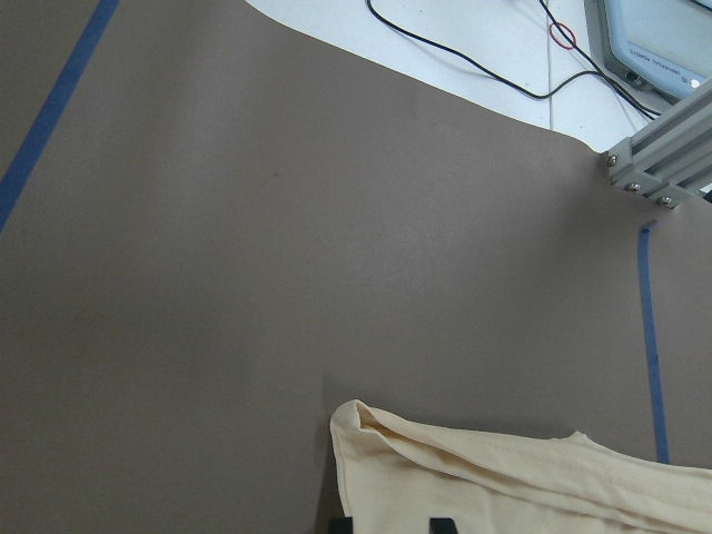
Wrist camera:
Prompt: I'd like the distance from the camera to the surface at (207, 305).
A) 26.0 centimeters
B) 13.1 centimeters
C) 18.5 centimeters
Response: A)

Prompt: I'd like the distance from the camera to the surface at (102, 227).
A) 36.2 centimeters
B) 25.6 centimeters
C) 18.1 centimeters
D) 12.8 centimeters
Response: B)

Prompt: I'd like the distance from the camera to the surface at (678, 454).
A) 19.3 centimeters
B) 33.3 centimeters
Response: B)

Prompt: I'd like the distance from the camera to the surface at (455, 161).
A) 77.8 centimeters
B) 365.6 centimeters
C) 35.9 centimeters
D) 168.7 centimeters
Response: C)

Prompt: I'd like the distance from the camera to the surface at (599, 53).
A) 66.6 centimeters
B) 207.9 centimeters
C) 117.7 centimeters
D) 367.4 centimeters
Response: A)

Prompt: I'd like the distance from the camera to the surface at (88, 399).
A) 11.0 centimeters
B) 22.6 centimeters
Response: B)

